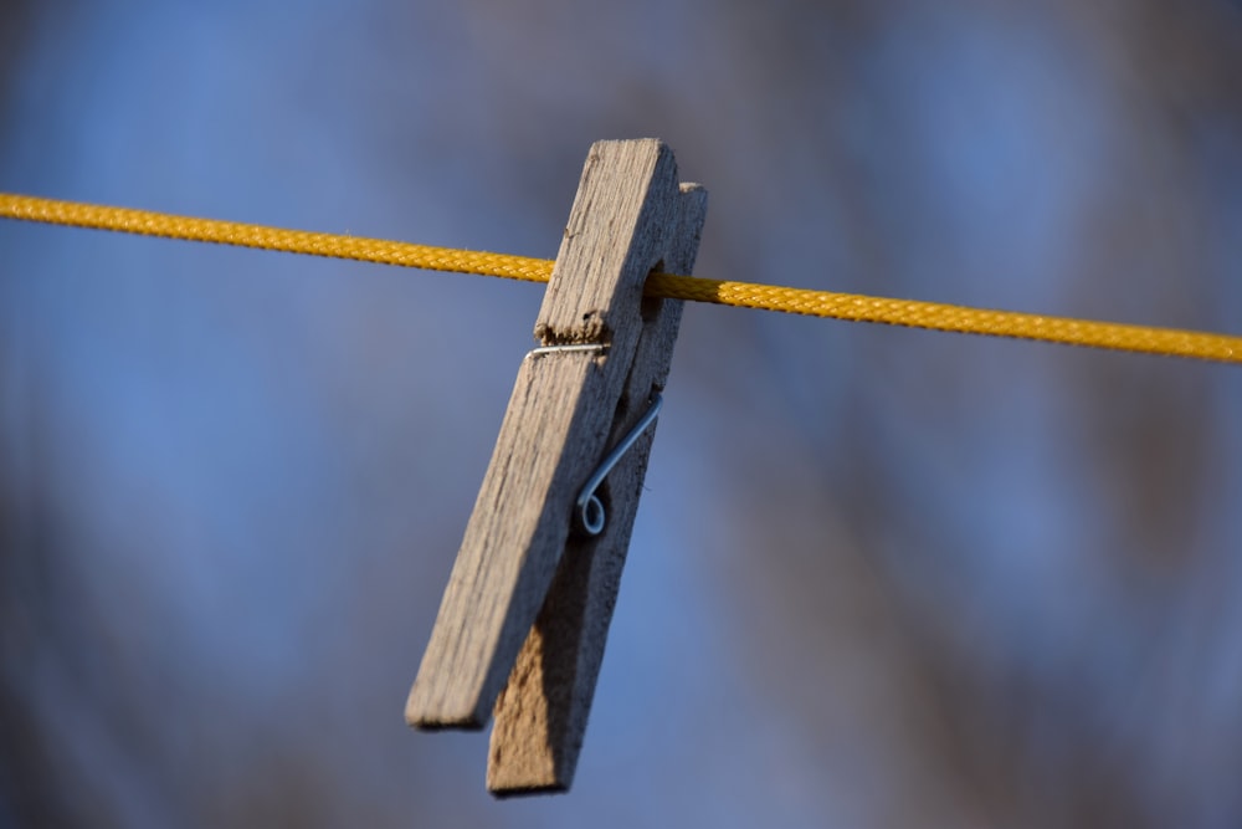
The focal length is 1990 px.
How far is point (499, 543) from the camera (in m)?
0.23
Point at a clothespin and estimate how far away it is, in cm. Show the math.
Position in the image: (565, 477)
Edges: (491, 791), (650, 139)
Span in the image = sqrt((650 - 491)^2 + (791 - 139)^2) = 671 px
Physical span ≈ 8.2 cm
Distance = focal length * physical span / span in the image = 1990 * 8.2 / 671 = 24.3 cm
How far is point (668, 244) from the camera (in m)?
0.27
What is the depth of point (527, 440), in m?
0.24
